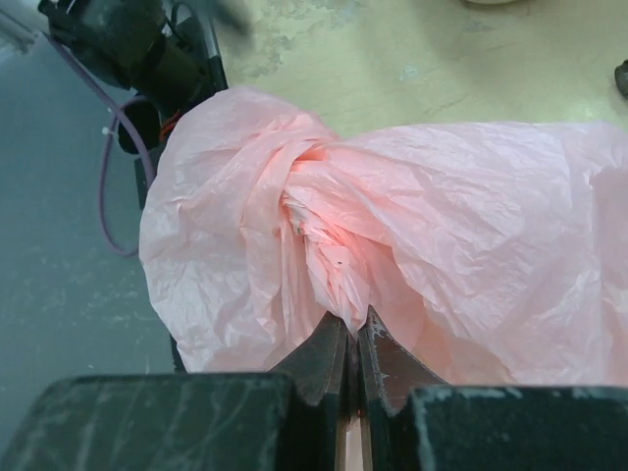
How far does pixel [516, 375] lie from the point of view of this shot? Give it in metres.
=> 0.121 metres
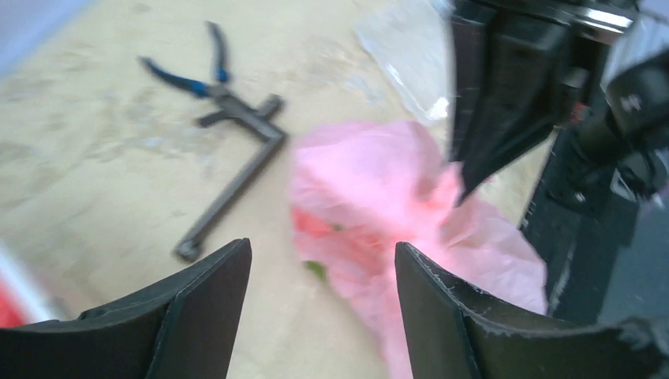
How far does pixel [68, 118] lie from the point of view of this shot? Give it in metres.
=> 0.448 metres
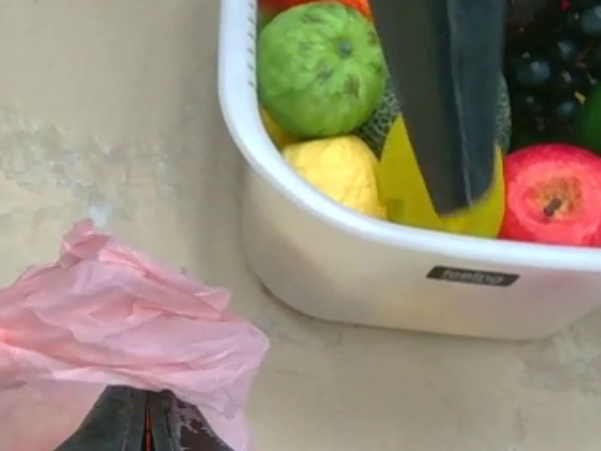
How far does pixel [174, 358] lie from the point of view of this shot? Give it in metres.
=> 0.125 metres
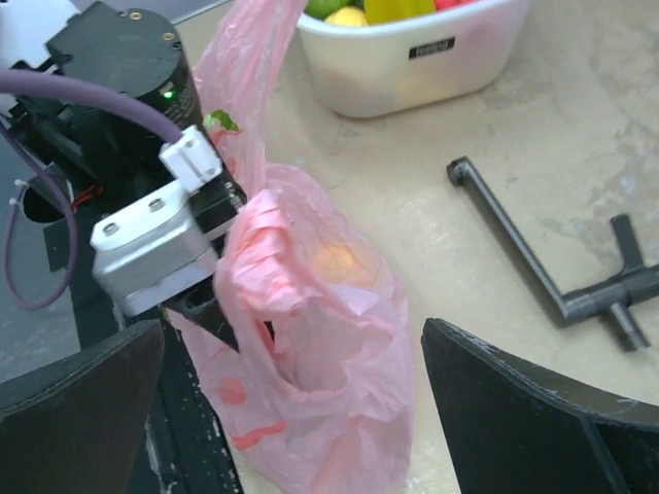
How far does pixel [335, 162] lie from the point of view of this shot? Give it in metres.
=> 0.517 metres
